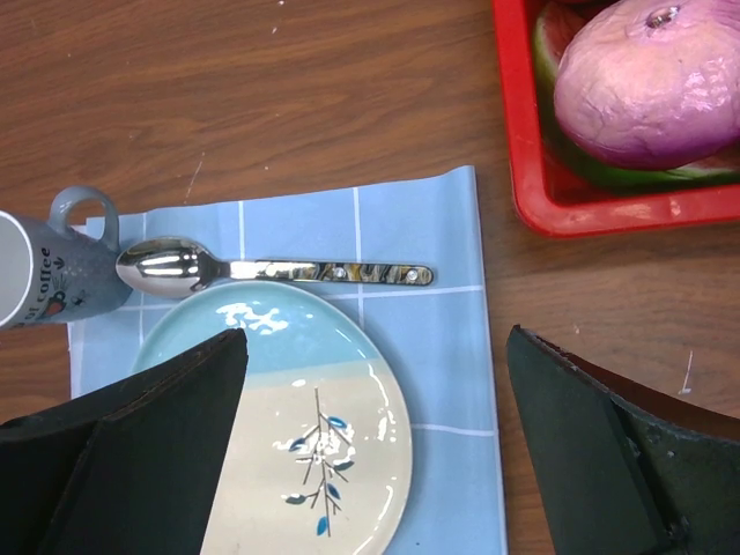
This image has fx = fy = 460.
depth to point column 533, row 221 (mm) = 193
point column 113, row 268 distance from viewpoint (mm) = 308
point-to-point distance point column 660, row 137–point column 533, row 221 (mm) = 54
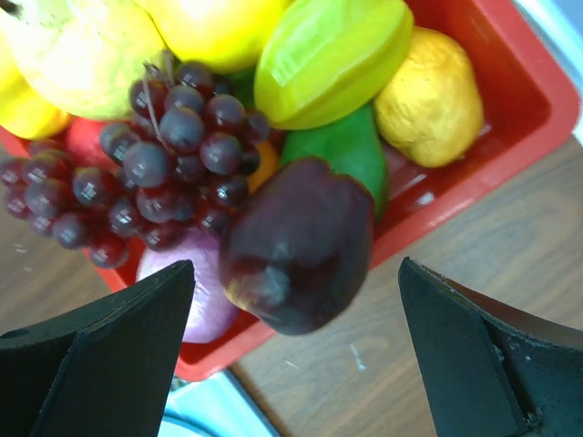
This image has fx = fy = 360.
depth to point column 241, row 127 (mm) = 183
point column 15, row 205 distance from viewpoint (mm) = 196
point-to-point distance point column 390, row 360–point column 241, row 127 (mm) = 223
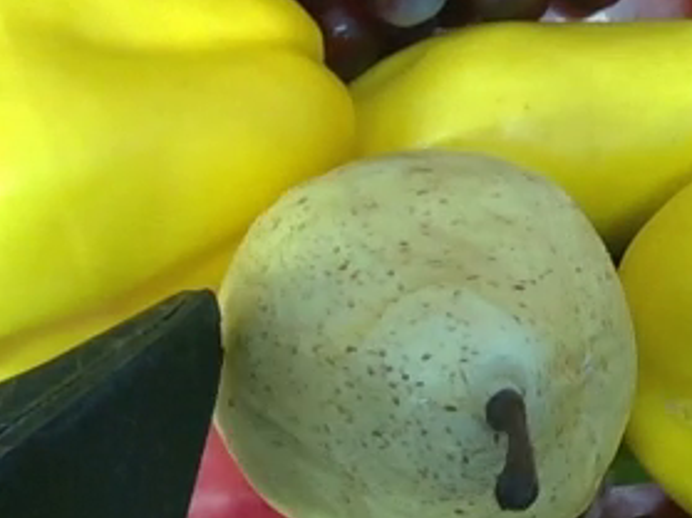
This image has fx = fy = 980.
depth to point column 455, row 192 (mm) = 150
point column 623, row 137 distance from viewpoint (mm) = 195
point-to-point distance point column 393, row 209–point column 455, row 192 (mm) = 10
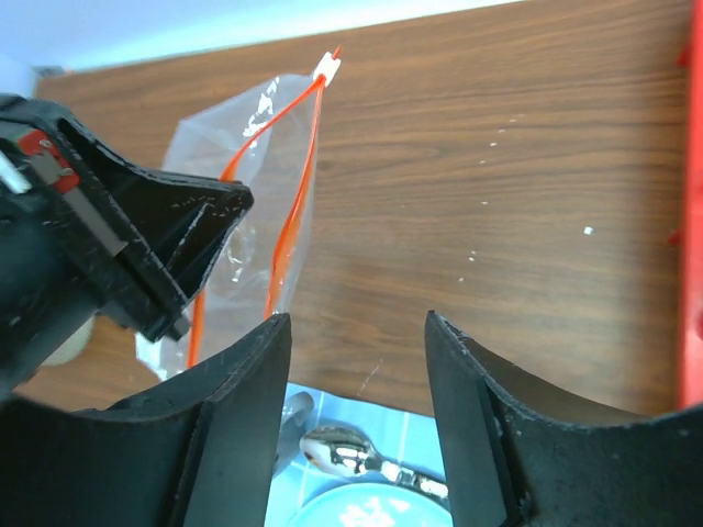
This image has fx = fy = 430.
depth to point column 603, row 131 (mm) = 356
point column 590, row 97 distance from viewpoint (mm) = 364
point-to-point distance point column 590, row 97–point column 216, row 443 (mm) = 405
